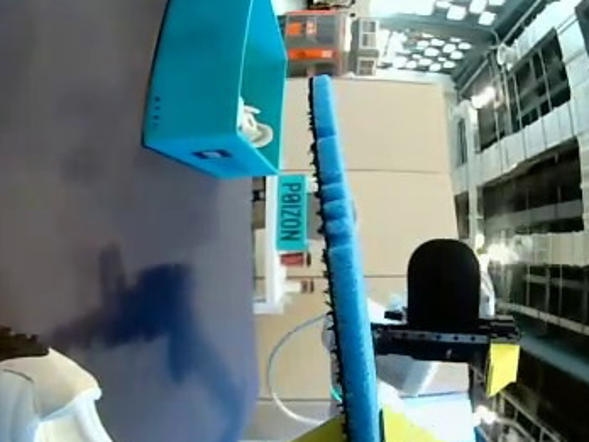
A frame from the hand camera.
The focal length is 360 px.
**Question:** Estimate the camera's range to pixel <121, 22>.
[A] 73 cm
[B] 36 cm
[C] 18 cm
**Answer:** [B] 36 cm

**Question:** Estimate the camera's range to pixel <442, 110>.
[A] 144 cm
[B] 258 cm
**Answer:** [B] 258 cm

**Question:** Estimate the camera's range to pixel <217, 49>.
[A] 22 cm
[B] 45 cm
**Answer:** [B] 45 cm

